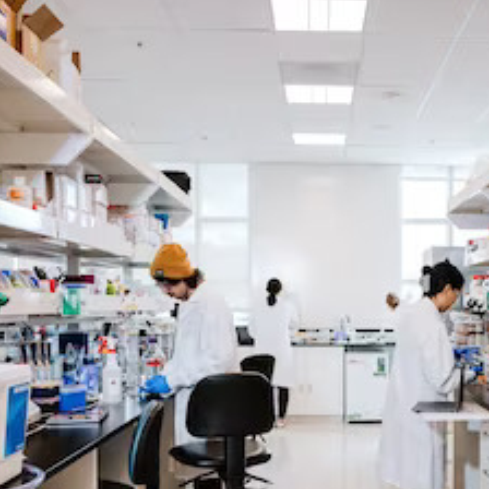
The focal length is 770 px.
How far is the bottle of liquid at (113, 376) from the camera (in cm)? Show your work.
Endpoints: (112, 348), (111, 404)
Actual span: about 25.7 cm
Span in the image = sqrt((112 - 111)^2 + (404 - 348)^2) = 56 px
Depth = focal length * actual span / span in the image = 770 * 25.7 / 56 = 353.4 cm
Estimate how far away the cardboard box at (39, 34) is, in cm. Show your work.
Endpoints: (45, 4), (31, 63)
Actual span: about 21.3 cm
Span in the image = sqrt((45 - 31)^2 + (63 - 4)^2) = 61 px
Depth = focal length * actual span / span in the image = 770 * 21.3 / 61 = 268.9 cm
